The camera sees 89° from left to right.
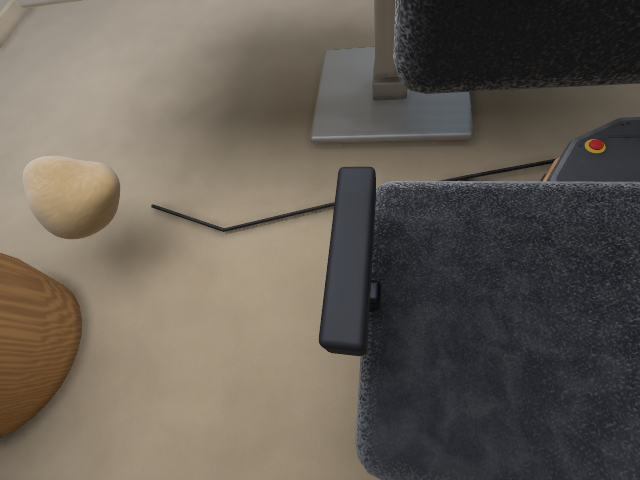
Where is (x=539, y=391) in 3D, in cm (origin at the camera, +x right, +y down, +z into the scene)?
(30.8, 21.2, 45.4)

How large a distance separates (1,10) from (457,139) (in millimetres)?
3107

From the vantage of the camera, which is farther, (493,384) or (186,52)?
(186,52)

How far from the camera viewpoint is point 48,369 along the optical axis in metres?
1.032

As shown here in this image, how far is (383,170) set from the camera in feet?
4.111

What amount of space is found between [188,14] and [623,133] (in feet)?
7.308

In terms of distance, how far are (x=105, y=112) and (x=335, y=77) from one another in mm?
1215

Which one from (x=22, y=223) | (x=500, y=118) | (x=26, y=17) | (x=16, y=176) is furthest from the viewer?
(x=26, y=17)

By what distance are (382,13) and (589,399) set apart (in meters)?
1.170

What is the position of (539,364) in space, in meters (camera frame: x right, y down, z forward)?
(0.317, 0.180, 0.468)

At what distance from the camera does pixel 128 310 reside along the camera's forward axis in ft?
3.875

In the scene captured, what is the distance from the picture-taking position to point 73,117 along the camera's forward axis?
67.82 inches

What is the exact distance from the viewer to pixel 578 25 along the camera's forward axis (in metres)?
0.307

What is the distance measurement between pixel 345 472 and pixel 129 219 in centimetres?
122.5

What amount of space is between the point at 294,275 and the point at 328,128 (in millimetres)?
636

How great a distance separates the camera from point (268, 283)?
3.721 ft

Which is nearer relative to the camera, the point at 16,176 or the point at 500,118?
the point at 500,118

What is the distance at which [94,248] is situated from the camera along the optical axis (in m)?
1.328

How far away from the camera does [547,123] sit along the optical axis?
4.001 ft

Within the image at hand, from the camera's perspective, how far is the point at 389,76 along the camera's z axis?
4.224 ft

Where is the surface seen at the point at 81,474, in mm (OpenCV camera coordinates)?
(-716, 704, 974)

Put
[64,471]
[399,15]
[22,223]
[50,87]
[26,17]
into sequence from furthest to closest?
[26,17] > [50,87] > [22,223] > [64,471] > [399,15]

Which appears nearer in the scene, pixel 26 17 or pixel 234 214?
pixel 234 214
